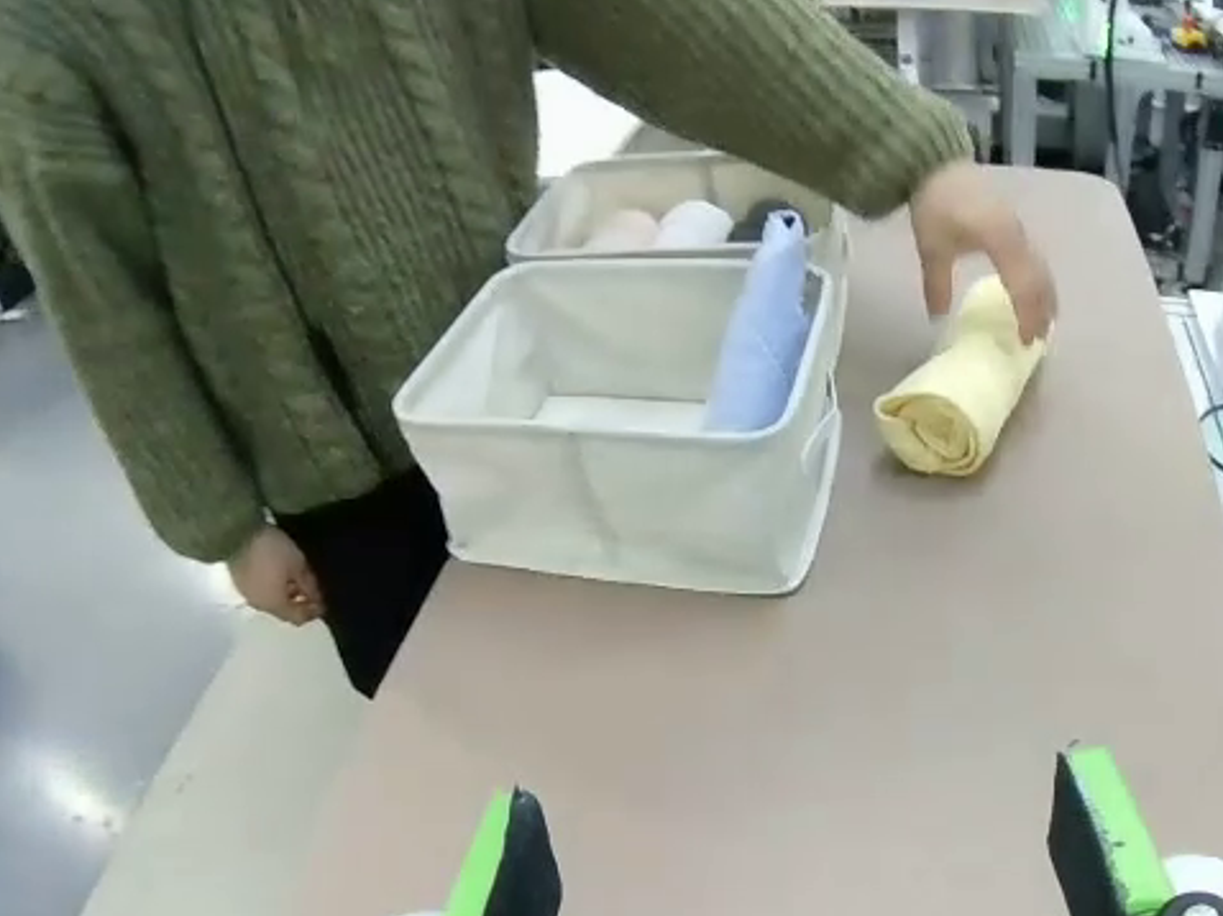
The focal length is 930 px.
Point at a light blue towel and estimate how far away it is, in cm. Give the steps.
Location: (766, 339)
Endpoints: (733, 315), (806, 338)
Apparent span = sqrt((806 - 733)^2 + (338 - 315)^2) = 77 px
True span: about 5.4 cm
Depth = focal length * true span / apparent span = 930 * 5.4 / 77 = 65.2 cm
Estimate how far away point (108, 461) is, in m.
2.554
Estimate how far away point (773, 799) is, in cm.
53.1
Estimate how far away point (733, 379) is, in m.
0.638
